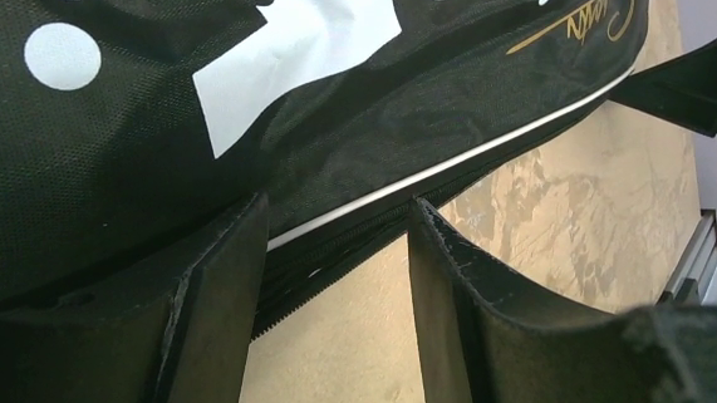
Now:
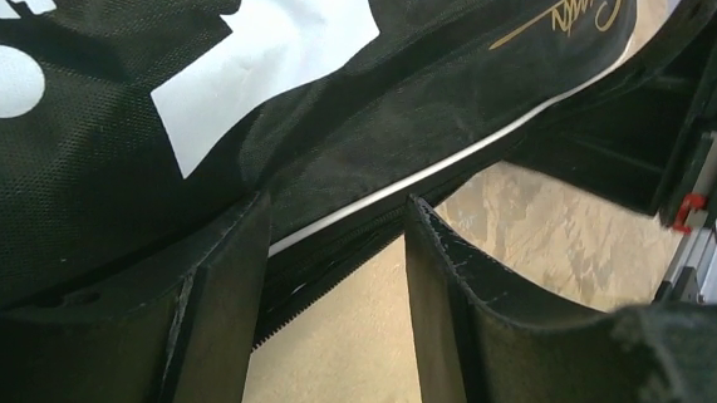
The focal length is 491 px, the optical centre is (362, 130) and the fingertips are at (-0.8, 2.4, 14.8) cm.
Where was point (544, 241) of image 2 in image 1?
[549, 243]
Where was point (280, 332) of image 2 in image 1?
[294, 314]
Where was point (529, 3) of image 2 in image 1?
[545, 10]
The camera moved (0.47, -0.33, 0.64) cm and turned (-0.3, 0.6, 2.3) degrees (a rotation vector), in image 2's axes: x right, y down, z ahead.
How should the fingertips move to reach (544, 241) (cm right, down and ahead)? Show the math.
In image 1: (549, 243)
Lens distortion: small
With the camera's turn undone = (549, 243) rotated by (0.3, -0.6, -2.3) degrees = (547, 232)
Shift in y = 232 − 241 = -9 px, too small to triangulate
Estimated depth ≈ 30.5 cm
Right of the camera = (x − centre x) × depth ÷ focal length = (544 − 362) × 30.5 ÷ 491 = 11.3 cm
Down from the camera = (y − centre y) × depth ÷ focal length = (241 − 130) × 30.5 ÷ 491 = 6.9 cm
From the fingertips = (right, down, depth) − fingertips = (11.3, 6.9, 30.5) − (-0.8, 2.4, 14.8) = (12.1, 4.5, 15.7) cm
Between the fingers? no
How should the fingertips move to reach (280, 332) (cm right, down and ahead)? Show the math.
In image 1: (294, 314)
Lens distortion: small
With the camera's turn undone = (294, 314) rotated by (0.3, -0.6, -2.3) degrees = (296, 314)
Shift in y = 314 − 332 = -18 px
Pixels from centre = 314 − 130 = 184 px
Depth = (focal length × move down − pixels from centre × move ahead) ÷ shift = (491 × (-0.33) − 184 × 0.64) ÷ (-18) = (-162.03 − 117.76) ÷ (-18) = -279.79 ÷ (-18) = 15.5 cm
Right of the camera = (x − centre x) × depth ÷ focal length = (280 − 362) × 15.5 ÷ 491 = -2.6 cm
Down from the camera = (y − centre y) × depth ÷ focal length = (332 − 130) × 15.5 ÷ 491 = 6.4 cm
From the fingertips = (right, down, depth) − fingertips = (-2.6, 6.4, 15.5) − (-0.8, 2.4, 14.8) = (-1.8, 4.0, 0.7) cm
Between the fingers? no
